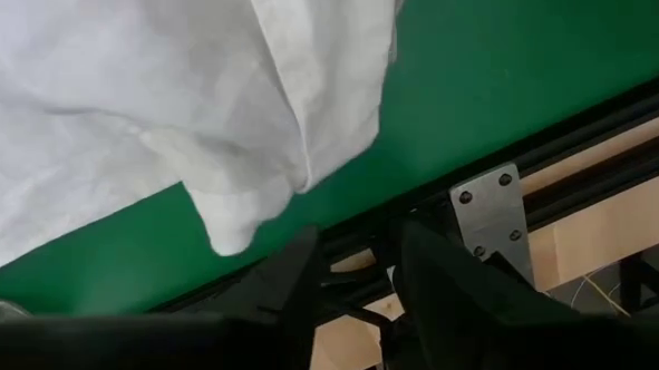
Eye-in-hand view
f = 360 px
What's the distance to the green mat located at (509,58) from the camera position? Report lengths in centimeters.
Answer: 24.0 cm or so.
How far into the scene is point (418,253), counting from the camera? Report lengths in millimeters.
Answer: 89 mm, roughly.
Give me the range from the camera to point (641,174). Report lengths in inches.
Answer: Depth: 11.7 in.
